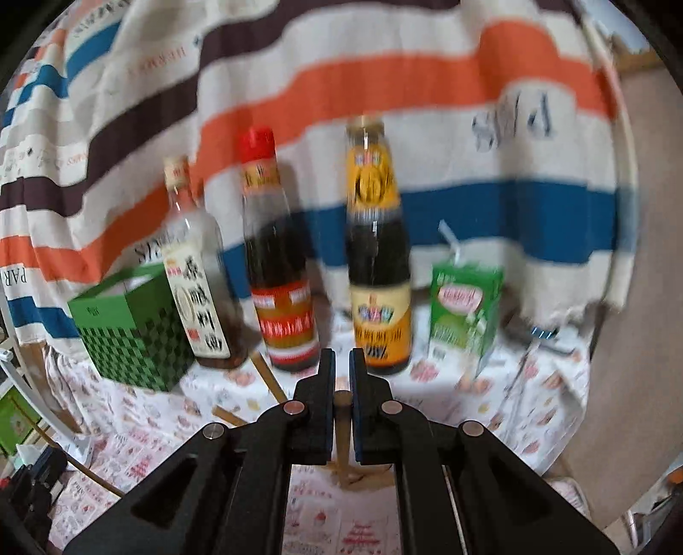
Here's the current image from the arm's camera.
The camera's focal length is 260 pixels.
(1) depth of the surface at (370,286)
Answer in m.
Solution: The range from the camera to the surface at (370,286) is 0.225 meters.
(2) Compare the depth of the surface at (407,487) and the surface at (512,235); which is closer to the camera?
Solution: Comparing the surface at (407,487) and the surface at (512,235), the smaller distance from the camera belongs to the surface at (407,487).
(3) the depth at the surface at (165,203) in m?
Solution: The z-distance from the camera to the surface at (165,203) is 0.301 meters.
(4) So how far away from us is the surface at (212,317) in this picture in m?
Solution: From the viewpoint of this photo, the surface at (212,317) is 0.263 meters away.
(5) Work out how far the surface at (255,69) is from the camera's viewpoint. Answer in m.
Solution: The distance between the lens and the surface at (255,69) is 0.202 meters.
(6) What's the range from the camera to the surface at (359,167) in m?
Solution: The surface at (359,167) is at a depth of 0.198 meters.
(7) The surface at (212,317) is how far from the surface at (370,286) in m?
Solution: The estimated distance from the surface at (212,317) to the surface at (370,286) is 0.175 meters.
